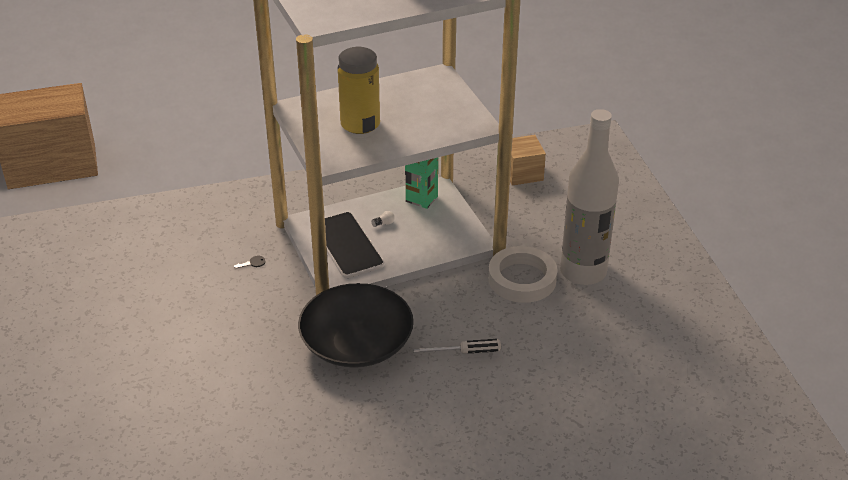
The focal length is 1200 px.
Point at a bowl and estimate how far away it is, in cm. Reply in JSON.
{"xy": [355, 324], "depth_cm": 184.6}
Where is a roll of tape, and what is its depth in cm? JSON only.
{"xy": [522, 290], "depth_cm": 187.6}
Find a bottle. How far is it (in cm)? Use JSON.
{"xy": [590, 207], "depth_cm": 182.1}
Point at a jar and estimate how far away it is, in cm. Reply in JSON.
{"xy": [359, 90], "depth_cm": 175.7}
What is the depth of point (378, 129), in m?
1.823
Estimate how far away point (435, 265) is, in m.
1.933
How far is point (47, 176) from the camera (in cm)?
336.0
